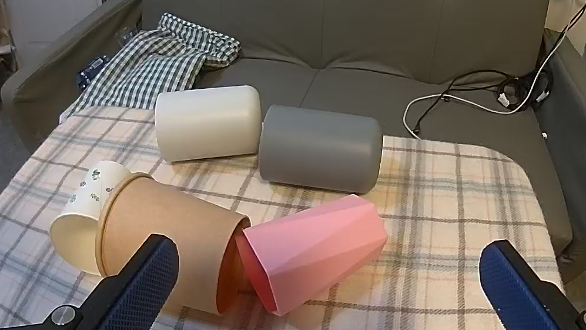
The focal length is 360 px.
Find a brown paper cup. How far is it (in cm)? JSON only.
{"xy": [189, 225], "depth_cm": 21.0}
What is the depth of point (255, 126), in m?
0.341
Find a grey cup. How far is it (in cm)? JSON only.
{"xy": [322, 147], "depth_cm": 30.5}
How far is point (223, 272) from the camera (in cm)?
20.7
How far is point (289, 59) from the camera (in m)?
0.976
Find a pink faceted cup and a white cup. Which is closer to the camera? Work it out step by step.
Pink faceted cup: pixel (316, 251), depth ≈ 22.4 cm
White cup: pixel (208, 122), depth ≈ 32.9 cm
Comparison: 22.4 < 32.9
Closer to the camera: pink faceted cup
